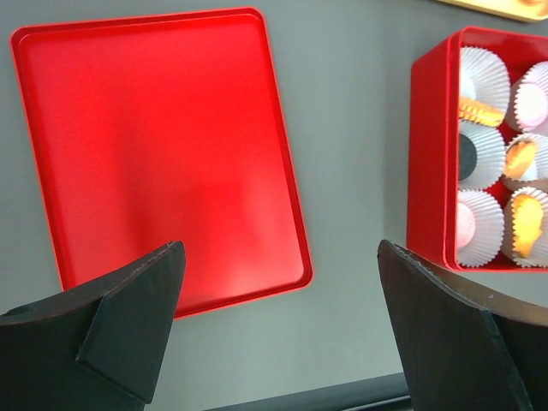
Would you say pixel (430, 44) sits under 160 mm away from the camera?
No.
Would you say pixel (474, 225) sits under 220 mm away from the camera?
No.
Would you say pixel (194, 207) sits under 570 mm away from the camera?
Yes.
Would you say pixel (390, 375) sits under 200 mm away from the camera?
No.
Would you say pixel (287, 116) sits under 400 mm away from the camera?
Yes.
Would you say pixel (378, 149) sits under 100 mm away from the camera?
No.
